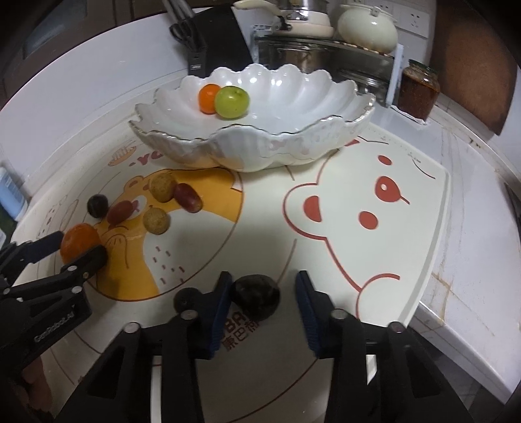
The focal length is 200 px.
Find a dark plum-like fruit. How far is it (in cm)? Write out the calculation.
Location: (256, 293)
Edges: (241, 309), (272, 279)
Size in pixels = √((272 - 241)² + (309 - 279)²) = 43 px
Real size ≈ 2.5 cm
Depth = focal length · real size / size in pixels = 200 · 2.5 / 43 = 11.6 cm
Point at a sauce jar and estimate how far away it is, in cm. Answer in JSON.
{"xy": [415, 100], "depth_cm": 28.9}
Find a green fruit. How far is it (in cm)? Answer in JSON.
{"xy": [232, 100], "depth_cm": 22.3}
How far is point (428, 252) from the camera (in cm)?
13.4
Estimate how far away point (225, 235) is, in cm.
15.3
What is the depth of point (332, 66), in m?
0.41
